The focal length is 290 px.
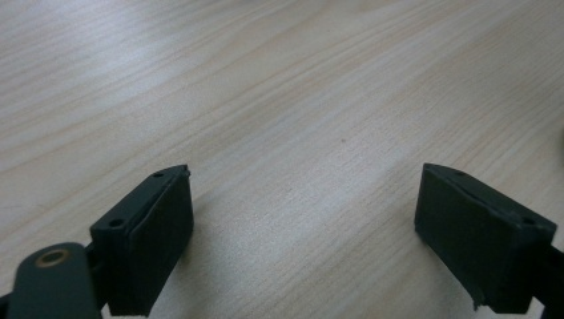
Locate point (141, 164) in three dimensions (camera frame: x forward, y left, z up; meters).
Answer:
(0.116, 0.056, -0.002)

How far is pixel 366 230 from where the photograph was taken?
0.103 metres

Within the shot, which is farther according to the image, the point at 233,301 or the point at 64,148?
the point at 64,148

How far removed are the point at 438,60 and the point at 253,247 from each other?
128mm

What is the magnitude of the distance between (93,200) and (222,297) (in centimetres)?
6.2

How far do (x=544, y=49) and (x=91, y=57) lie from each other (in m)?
0.233

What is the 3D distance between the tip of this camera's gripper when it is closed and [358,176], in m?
0.020

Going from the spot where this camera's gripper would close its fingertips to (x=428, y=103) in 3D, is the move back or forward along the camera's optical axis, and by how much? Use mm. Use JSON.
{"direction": "forward", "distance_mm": 18}

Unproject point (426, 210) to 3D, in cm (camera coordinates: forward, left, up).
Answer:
(8.7, -4.4, -1.5)

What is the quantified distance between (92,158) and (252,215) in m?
0.070

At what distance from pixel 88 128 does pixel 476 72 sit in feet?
0.601

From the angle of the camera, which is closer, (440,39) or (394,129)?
(394,129)

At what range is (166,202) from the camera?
0.224ft

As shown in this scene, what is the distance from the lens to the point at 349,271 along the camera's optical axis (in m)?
0.096

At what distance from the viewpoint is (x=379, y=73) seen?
141 mm

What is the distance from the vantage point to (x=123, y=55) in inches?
5.75

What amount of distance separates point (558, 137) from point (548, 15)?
0.089m

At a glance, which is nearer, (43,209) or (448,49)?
(43,209)

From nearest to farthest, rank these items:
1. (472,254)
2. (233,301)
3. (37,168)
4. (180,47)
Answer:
(472,254)
(233,301)
(37,168)
(180,47)

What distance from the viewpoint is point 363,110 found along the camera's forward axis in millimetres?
129

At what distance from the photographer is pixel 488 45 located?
151mm

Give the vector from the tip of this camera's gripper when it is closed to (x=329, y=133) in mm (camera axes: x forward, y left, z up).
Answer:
(10, -10, 19)

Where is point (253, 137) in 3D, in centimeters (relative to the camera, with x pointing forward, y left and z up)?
(12.2, 1.2, 0.9)

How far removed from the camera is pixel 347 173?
0.375ft

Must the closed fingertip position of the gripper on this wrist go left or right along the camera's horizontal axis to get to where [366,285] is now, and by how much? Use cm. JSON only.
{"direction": "right", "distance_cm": 1.8}

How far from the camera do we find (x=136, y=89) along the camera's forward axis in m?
0.135

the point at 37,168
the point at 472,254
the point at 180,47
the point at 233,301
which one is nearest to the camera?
the point at 472,254
